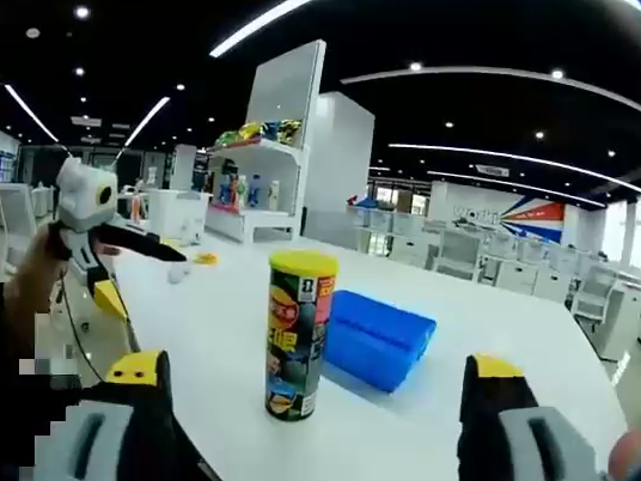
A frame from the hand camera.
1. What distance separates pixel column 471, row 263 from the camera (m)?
2.126 metres
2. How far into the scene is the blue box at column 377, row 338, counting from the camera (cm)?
49.0 centimetres
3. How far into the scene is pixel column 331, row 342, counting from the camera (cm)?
38.6 centimetres
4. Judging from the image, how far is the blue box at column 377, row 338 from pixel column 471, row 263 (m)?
2.119 metres
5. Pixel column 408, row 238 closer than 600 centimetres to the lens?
Yes
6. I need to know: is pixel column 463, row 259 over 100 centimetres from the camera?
Yes
